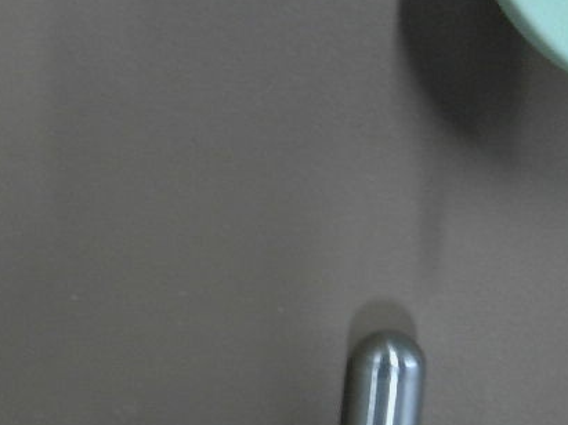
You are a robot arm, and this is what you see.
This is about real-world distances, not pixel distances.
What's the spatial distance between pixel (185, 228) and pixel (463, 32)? 4.7in.
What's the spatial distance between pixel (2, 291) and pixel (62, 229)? 1.3in.
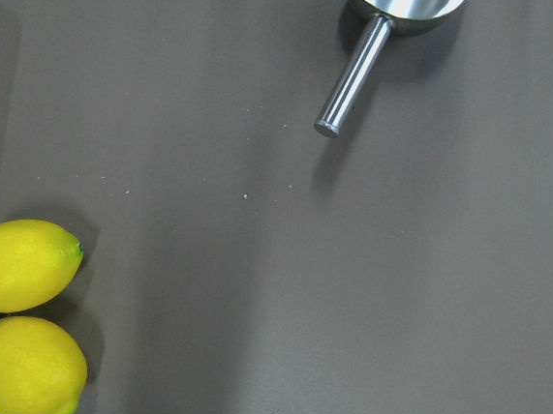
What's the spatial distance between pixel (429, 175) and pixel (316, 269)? 4.7in.
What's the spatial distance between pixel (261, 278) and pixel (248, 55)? 7.3in.
